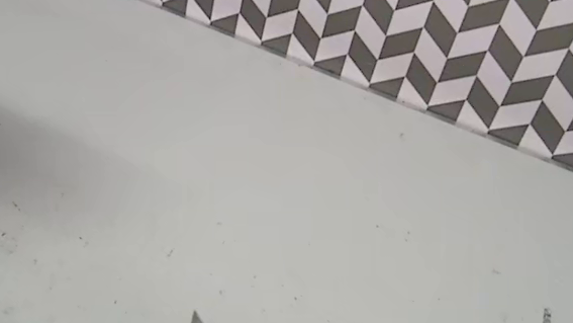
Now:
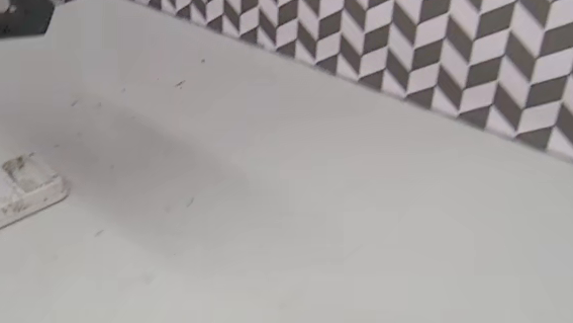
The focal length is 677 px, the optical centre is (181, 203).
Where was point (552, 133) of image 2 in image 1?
[234, 24]
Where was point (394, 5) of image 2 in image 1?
out of view
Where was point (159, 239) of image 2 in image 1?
out of view
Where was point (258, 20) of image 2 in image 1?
out of view
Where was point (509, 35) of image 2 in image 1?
out of view
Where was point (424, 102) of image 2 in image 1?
out of view
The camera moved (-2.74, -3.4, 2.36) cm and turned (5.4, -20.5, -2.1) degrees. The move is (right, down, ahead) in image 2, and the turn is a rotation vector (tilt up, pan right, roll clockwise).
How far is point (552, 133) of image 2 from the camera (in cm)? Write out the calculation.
Same point in image 1: (234, 24)
Lens distortion: small, but non-square pixels can throw off triangulation
Estimated depth ≈ 51.3 cm
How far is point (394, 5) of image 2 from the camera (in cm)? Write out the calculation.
Same point in image 1: out of view, so can't triangulate
Estimated depth ≈ 56.4 cm
